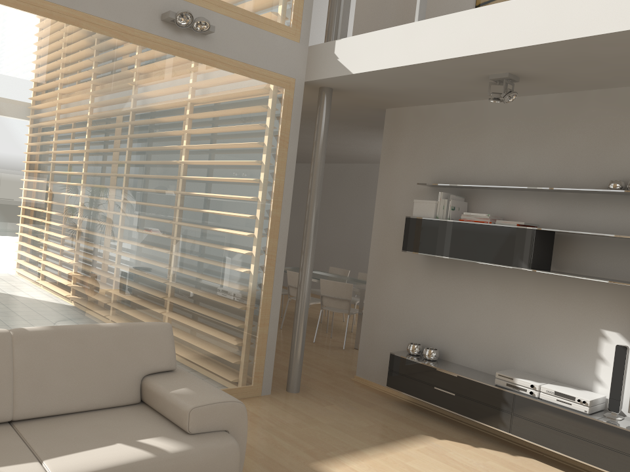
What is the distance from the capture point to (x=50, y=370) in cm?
291

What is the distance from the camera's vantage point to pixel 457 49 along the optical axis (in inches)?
150

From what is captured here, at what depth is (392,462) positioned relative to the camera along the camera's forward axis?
12.7ft

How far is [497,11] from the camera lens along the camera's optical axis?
3.59 metres

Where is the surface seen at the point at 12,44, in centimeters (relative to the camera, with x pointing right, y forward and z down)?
(-180, 345, -114)

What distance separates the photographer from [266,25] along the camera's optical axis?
4630mm

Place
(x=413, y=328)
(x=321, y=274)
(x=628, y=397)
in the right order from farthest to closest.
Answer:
(x=321, y=274) → (x=413, y=328) → (x=628, y=397)

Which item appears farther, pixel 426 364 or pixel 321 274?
pixel 321 274

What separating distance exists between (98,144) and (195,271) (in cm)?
117

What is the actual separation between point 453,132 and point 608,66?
1591 millimetres

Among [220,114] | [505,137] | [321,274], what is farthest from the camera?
[321,274]

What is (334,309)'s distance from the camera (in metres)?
7.38

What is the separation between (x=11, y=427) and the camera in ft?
8.95

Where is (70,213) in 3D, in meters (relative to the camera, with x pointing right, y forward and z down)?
(-1.59, 3.77, -0.15)

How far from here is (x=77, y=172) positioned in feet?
12.4

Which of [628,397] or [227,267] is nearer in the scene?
[628,397]

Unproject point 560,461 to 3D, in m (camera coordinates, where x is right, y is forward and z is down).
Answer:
(1.77, 4.20, 1.63)

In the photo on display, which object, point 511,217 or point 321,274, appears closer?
point 511,217

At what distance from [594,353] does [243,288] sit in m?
2.65

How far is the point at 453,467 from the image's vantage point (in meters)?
3.89

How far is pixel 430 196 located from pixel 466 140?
1.94 ft

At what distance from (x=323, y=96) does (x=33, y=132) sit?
94.7 inches

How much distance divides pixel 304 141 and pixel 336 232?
316cm
